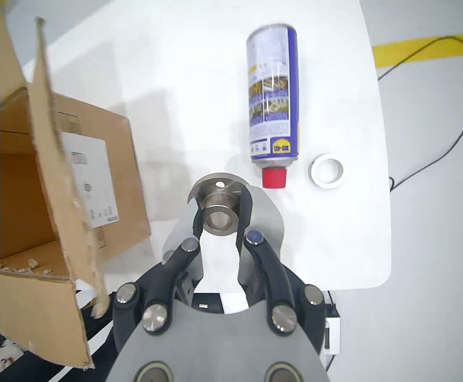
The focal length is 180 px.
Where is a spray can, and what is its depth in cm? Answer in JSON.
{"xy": [272, 47], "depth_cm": 19.3}
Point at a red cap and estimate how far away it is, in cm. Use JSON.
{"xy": [274, 177], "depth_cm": 24.3}
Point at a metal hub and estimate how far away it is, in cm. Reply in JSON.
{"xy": [217, 191], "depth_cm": 13.1}
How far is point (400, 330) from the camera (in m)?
0.766
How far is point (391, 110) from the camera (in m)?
0.674
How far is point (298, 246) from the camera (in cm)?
29.4
